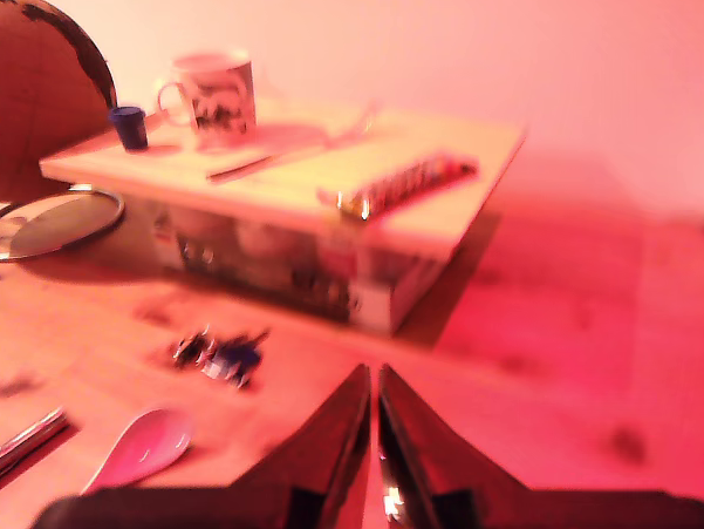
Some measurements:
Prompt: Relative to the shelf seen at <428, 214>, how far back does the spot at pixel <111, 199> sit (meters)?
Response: About 0.384 m

